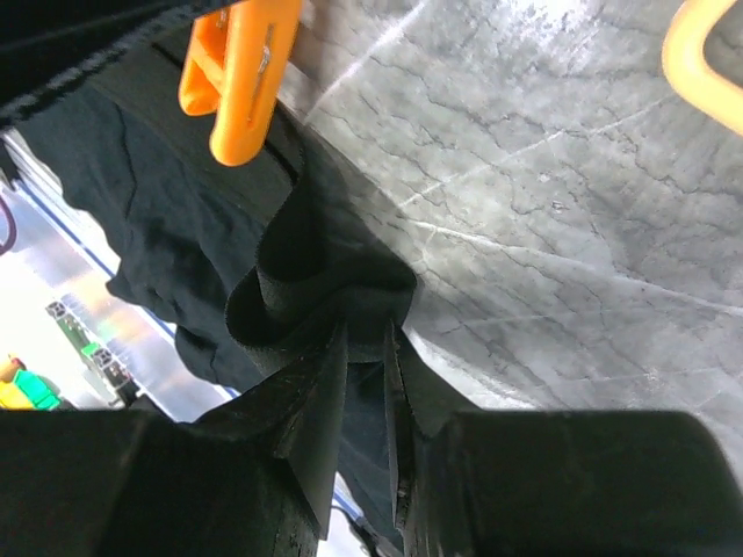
The orange clip @ 240,43 — depth? (in millimetres) No need to be exact. Format: JSON
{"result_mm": 92}
Camera view: the orange clip @ 240,43 left or right of the gripper? Format: JSON
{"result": "left"}
